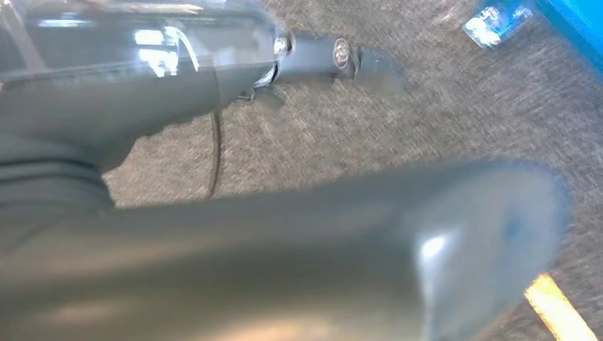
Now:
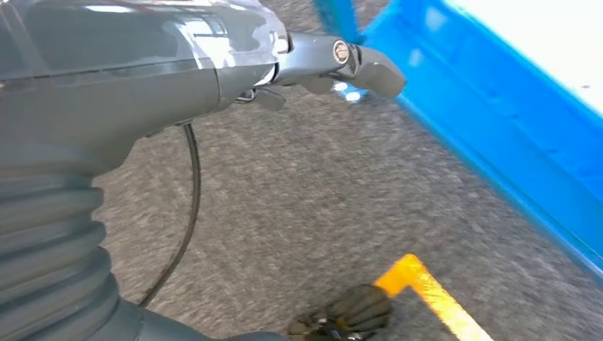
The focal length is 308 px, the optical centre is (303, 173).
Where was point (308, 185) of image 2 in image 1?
[404, 138]
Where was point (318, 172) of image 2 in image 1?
[419, 126]
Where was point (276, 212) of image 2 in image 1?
[366, 162]
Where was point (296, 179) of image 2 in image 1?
[392, 130]
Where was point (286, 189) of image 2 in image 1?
[380, 139]
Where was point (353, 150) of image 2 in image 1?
[466, 105]
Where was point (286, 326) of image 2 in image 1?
hidden
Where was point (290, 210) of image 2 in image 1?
[381, 162]
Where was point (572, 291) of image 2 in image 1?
out of view
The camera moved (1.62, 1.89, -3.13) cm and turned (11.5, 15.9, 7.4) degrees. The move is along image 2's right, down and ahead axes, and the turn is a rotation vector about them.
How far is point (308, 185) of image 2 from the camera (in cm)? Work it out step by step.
Match in image 1: (404, 138)
Lens distortion: small
Corrected for the turn = (404, 138) rotated by (-11.5, -15.9, -7.4) degrees = (314, 194)
Shift in y = 194 − 185 = 9 px, too small to triangulate
Depth by eye ≈ 75.3 cm
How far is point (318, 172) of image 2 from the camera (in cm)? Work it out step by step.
Match in image 1: (419, 126)
Lens distortion: small
Corrected for the turn = (419, 126) rotated by (-11.5, -15.9, -7.4) degrees = (325, 181)
Shift in y = 181 − 172 = 9 px, too small to triangulate
Depth by eye ≈ 75.3 cm
